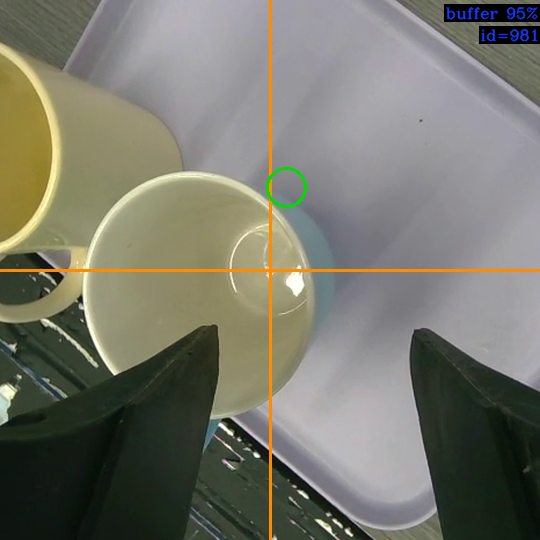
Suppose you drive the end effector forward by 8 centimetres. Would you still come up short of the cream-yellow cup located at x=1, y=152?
yes
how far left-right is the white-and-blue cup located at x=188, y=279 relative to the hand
5.8 centimetres left
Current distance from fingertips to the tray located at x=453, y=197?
~12.2 centimetres
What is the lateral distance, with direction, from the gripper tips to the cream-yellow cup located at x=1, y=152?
14.4 centimetres left
